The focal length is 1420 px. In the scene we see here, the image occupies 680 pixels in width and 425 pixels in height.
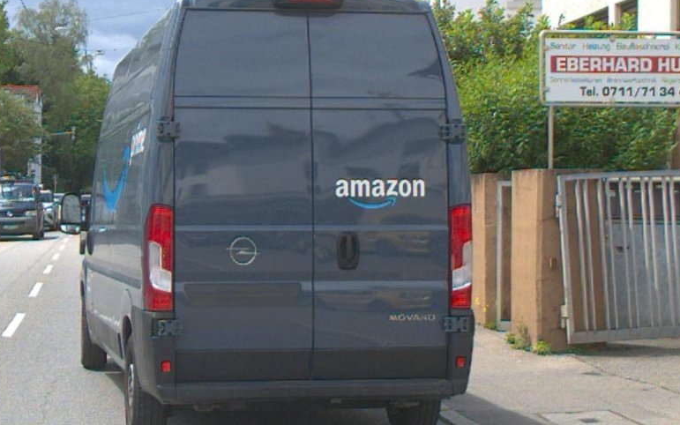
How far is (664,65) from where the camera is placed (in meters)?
14.8

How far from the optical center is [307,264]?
8.27 m

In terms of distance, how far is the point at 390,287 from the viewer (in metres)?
8.38

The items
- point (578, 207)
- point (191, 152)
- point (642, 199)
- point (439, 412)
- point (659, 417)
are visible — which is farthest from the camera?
point (642, 199)

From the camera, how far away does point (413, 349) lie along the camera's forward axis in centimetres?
840

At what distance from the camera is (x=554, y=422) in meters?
9.95

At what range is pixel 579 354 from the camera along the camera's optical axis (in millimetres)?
13656

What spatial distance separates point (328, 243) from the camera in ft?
27.2

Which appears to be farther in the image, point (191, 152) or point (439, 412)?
point (439, 412)

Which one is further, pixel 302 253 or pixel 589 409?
pixel 589 409

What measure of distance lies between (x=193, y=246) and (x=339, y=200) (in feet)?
2.89

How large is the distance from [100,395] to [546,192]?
5044 mm

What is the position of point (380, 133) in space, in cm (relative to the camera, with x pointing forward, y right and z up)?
(839, 23, 44)

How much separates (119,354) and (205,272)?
2.86 meters

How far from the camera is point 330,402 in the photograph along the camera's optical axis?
30.2 feet

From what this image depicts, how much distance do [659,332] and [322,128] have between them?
267 inches

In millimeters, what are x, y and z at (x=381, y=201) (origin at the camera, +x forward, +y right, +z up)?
(8391, 237, 60)

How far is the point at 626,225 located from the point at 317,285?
668 cm

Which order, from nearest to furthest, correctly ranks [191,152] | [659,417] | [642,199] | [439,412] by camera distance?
[191,152]
[439,412]
[659,417]
[642,199]

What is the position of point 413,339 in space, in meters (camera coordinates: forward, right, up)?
(8.42, 0.42, -0.70)

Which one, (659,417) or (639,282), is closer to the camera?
(659,417)

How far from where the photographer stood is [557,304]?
46.0 feet

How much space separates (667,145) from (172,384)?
937cm
